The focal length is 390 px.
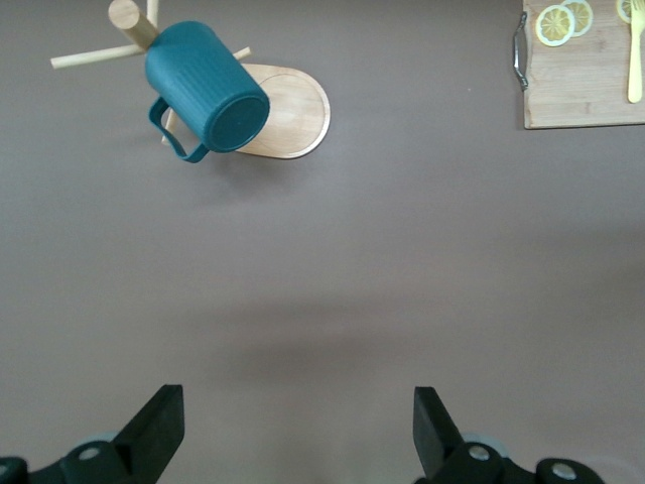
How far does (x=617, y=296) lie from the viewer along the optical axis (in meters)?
0.674

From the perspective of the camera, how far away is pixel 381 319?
0.656 m

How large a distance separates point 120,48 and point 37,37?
1.134 ft

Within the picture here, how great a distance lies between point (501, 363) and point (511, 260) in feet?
0.593

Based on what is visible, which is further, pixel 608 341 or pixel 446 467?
pixel 608 341

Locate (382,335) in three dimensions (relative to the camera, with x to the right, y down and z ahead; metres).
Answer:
(0.096, 0.150, 0.660)

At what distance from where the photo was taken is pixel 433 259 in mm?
650

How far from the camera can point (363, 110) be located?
61.9 cm

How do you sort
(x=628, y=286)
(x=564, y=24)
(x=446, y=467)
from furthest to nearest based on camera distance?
(x=628, y=286), (x=564, y=24), (x=446, y=467)

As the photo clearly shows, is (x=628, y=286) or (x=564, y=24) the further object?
(x=628, y=286)

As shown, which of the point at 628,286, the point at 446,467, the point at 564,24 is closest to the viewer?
the point at 446,467

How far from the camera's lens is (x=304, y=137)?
0.610m

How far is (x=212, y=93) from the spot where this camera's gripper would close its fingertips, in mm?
277

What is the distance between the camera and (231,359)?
65.1 centimetres

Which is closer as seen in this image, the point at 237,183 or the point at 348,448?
the point at 237,183

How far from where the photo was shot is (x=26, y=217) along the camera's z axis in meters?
0.610

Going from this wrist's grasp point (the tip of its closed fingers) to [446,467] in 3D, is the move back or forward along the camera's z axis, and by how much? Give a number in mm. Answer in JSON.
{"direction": "back", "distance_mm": 63}

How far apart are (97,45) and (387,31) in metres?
0.446

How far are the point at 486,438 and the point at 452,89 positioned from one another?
23.71 inches

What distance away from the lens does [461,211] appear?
0.644 meters

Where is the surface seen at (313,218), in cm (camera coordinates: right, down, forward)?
(-1.9, -4.5, 63.3)

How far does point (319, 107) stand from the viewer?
0.606m

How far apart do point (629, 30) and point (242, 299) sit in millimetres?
744

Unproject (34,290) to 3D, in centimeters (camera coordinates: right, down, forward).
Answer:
(-46.8, 7.2, 62.3)

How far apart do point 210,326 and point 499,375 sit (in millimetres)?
504

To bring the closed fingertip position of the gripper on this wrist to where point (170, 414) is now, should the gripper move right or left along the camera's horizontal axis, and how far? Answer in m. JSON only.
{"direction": "left", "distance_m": 0.045}

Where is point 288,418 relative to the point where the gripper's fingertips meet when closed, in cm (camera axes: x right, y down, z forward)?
(-5.3, 23.4, 50.3)
